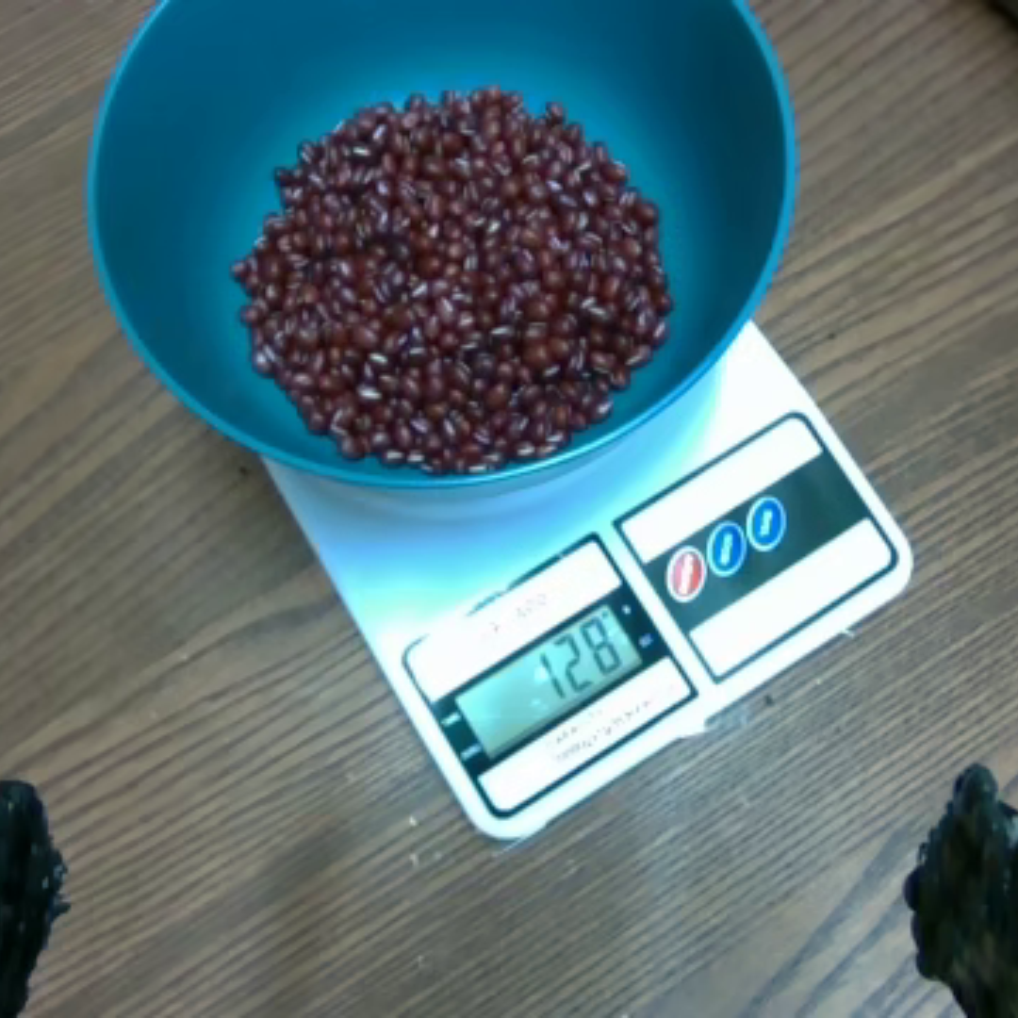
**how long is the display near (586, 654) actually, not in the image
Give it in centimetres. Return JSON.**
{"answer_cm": 5.3}

